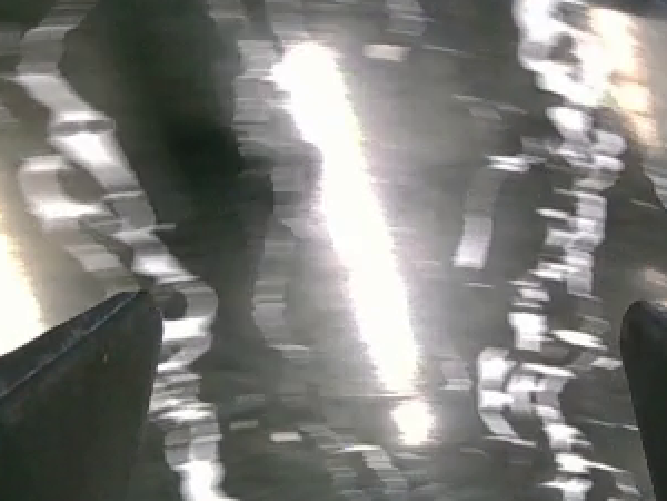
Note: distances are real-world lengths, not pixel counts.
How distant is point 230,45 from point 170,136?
0.111 feet

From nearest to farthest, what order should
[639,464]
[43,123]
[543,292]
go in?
[43,123] → [543,292] → [639,464]

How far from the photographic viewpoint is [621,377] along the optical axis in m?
0.322

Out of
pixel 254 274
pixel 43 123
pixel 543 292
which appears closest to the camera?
pixel 43 123

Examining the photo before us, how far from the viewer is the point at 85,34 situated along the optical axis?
0.260 meters

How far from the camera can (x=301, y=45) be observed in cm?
27.3

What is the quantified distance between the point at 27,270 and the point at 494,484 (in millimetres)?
179

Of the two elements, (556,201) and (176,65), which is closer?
(176,65)

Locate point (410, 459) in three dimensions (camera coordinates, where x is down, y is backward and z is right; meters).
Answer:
(0.074, -0.311, 0.028)

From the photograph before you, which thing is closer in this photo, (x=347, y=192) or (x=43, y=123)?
(x=43, y=123)

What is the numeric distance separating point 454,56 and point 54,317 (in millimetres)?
152

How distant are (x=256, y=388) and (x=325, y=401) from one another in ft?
0.079

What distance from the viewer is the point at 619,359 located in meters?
0.320

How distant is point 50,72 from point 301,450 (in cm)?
14.7

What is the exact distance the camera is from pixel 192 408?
290 mm

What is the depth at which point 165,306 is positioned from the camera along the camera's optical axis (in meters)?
0.282

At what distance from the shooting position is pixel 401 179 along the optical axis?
288 millimetres

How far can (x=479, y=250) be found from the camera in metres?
0.299

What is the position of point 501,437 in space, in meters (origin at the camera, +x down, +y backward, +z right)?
(0.068, -0.316, 0.062)

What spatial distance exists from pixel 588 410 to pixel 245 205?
150mm

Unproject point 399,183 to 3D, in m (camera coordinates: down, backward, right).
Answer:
(-0.022, -0.289, 0.022)

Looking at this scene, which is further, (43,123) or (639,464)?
(639,464)

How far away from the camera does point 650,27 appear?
0.295 m
